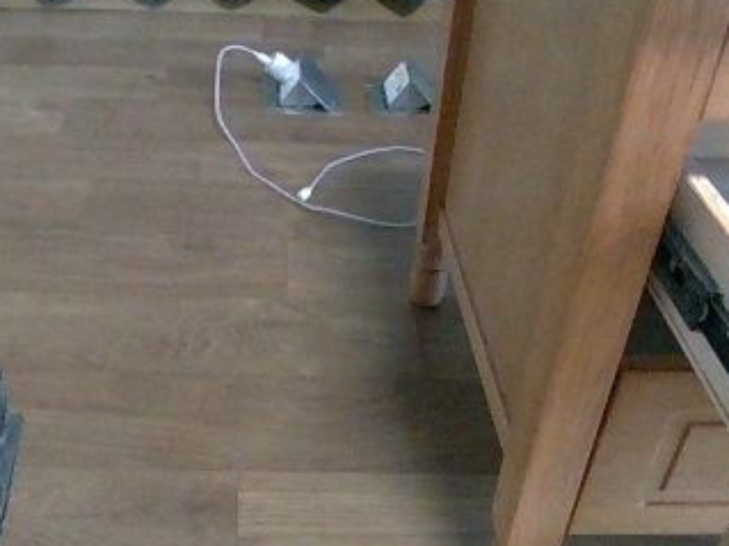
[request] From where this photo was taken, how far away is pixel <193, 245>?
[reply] 41.9in from the camera.
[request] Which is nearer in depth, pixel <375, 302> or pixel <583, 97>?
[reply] The closer one is pixel <583, 97>.
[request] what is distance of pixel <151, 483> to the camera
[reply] About 30.6in from the camera.
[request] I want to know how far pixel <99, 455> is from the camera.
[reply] The depth is 31.4in.
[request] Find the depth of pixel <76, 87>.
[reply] Roughly 54.8in from the viewpoint.
